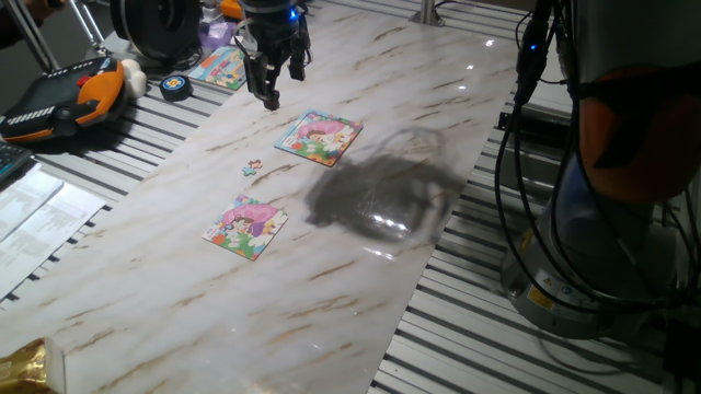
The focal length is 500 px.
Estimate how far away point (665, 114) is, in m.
0.451
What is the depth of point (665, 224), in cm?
51.4
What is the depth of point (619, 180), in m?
0.493
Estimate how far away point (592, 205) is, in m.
0.544
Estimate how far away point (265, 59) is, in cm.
75.7
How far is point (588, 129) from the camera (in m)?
0.499
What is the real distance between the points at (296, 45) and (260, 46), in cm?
7.3
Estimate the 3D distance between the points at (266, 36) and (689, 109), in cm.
52.0
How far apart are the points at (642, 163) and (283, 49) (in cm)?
50.2
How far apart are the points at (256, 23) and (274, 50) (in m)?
0.051
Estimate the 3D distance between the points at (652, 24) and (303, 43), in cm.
52.3
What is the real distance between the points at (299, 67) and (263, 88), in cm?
11.5
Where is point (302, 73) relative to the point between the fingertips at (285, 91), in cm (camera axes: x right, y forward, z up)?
2.8, 1.4, 3.2
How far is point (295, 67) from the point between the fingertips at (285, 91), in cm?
4.7
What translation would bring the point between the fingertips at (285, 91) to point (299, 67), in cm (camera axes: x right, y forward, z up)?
2.3, 0.7, 4.1
